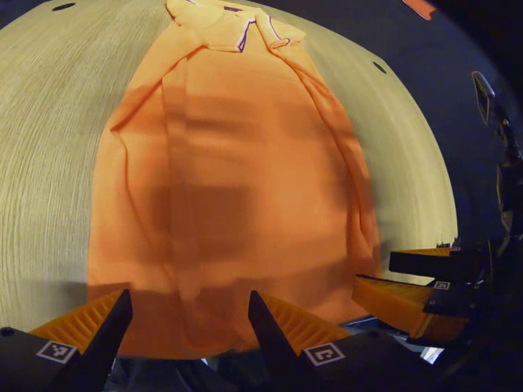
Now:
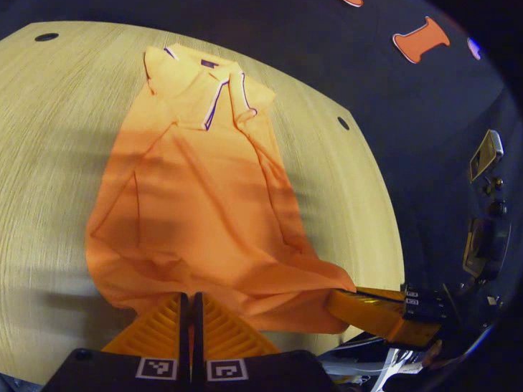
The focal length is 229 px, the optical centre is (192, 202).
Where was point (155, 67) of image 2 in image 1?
[179, 10]
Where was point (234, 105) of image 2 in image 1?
[265, 37]
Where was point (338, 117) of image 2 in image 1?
[373, 61]
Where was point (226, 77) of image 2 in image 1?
[252, 18]
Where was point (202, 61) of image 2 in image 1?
[225, 7]
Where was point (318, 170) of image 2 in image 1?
[362, 99]
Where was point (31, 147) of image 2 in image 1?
[59, 76]
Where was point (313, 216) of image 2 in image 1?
[366, 139]
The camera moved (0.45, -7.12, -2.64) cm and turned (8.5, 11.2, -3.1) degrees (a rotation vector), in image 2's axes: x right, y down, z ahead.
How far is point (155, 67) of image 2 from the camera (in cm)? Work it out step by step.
Match in image 1: (179, 10)
Lens distortion: too large to triangulate
Depth ≈ 34.4 cm
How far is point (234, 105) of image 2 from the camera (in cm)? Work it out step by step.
Match in image 1: (265, 37)
Lens distortion: too large to triangulate
Depth ≈ 35.9 cm
